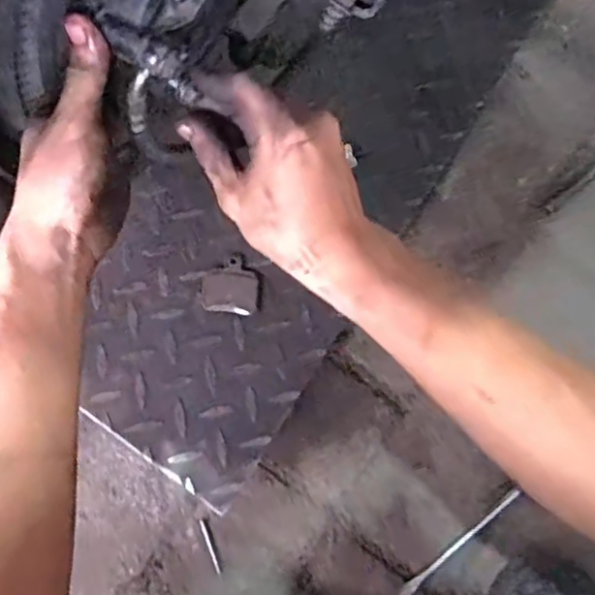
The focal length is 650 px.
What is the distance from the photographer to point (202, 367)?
1.842 ft

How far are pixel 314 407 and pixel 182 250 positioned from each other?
181 millimetres

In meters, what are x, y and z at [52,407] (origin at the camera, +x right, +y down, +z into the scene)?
(-0.114, 0.050, 0.291)

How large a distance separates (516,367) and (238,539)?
32.2 cm

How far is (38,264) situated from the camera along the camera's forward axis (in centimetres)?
29.7

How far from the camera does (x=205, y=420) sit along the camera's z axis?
1.797 ft

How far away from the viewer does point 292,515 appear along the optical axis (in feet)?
1.877

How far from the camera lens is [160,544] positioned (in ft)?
1.797

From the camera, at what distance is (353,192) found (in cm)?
34.0

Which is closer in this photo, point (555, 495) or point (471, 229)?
point (555, 495)

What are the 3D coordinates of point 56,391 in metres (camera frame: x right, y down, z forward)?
(-0.113, 0.043, 0.294)

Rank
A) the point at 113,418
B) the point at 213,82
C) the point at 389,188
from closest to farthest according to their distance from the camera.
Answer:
the point at 213,82, the point at 113,418, the point at 389,188

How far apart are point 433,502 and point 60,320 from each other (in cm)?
40.9

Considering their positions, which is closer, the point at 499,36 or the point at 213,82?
the point at 213,82

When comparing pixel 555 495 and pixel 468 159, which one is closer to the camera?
pixel 555 495

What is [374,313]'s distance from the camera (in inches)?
13.47

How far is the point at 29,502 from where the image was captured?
10.70 inches

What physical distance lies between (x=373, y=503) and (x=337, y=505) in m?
0.032

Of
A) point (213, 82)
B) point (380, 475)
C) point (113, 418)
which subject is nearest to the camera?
point (213, 82)

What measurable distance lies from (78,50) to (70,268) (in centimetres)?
10.4

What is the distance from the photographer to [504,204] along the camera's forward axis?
65.4 centimetres

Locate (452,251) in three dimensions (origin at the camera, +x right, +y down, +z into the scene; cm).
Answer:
(14.2, -4.7, 64.9)

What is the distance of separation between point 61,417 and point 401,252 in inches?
7.51
